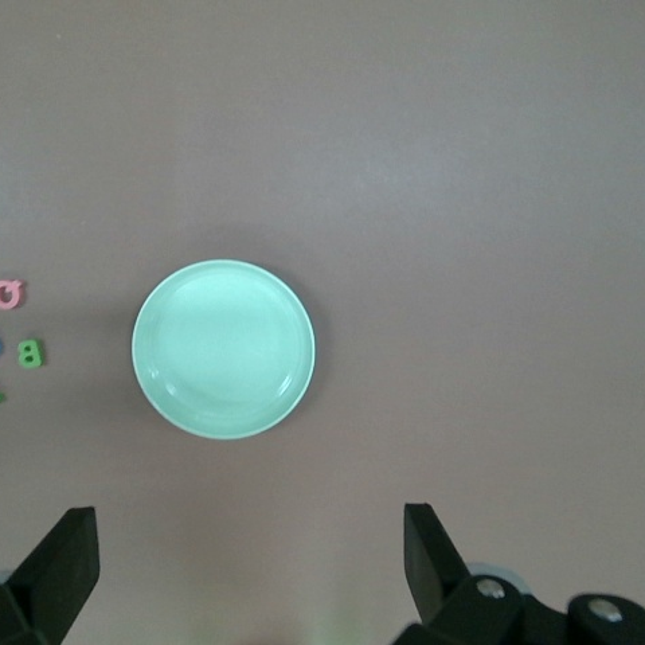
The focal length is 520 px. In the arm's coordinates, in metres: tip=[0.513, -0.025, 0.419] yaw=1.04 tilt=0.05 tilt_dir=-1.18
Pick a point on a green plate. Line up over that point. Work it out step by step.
Green plate: pixel (223, 339)
Spot straight below the gripper: (284, 318)
Error right in the picture ~ -0.067 m
Error up in the picture ~ -0.023 m
Picture right, in the arm's axes = (cos(yaw), sin(yaw)) = (cos(1.04), sin(1.04)) = (0.506, 0.862)
Picture up, in the arm's axes = (-sin(yaw), cos(yaw)) = (-0.862, 0.506)
Move = error right * picture right + error up * picture up = -0.067 * (0.506, 0.862) + (-0.023) * (-0.862, 0.506) = (-0.014, -0.069) m
Target = tip + move = (0.513, -0.025) + (-0.014, -0.069) = (0.499, -0.094) m
Length of the move = sqrt((-0.014)**2 + (-0.069)**2) = 0.070 m
Lined up before the move (within 0.02 m)? 0.070 >= 0.02, so no
